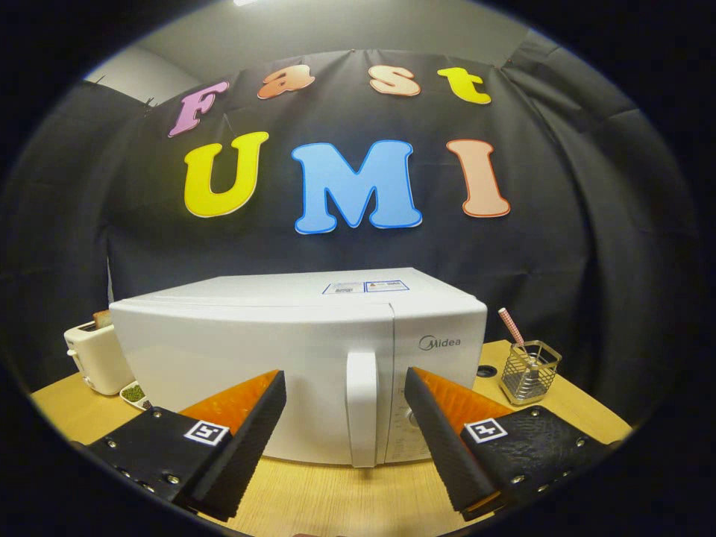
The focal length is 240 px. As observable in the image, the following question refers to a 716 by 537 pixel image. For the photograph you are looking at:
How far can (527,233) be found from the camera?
0.570 metres

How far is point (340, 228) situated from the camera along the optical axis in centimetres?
59.4

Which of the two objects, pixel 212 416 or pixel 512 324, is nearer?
pixel 212 416

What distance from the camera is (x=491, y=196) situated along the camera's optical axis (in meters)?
0.580

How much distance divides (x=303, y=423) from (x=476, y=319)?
0.177 m

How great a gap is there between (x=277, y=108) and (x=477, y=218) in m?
0.723

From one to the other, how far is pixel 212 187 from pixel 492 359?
2.987 feet

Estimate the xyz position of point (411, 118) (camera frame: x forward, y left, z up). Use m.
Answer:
(0.588, -0.164, 0.517)

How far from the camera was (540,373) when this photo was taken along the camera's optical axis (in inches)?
11.44

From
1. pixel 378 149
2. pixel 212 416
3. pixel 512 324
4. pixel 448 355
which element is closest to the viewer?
pixel 212 416

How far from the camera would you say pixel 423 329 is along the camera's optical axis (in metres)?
0.160

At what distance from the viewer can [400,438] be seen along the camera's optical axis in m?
0.173

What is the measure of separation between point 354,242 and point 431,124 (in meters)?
0.485

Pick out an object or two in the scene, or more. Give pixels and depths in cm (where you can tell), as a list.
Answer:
- small dish (133, 394)
- table (341, 500)
- microwave (296, 358): 16.4 cm
- vertical handle (362, 406)
- toaster (95, 358)
- wire holder (529, 371)

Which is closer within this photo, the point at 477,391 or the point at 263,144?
the point at 477,391

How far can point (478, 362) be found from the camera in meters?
0.161

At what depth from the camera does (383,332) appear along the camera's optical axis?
0.161 meters

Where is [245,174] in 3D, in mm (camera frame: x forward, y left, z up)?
(596, 317, 310)
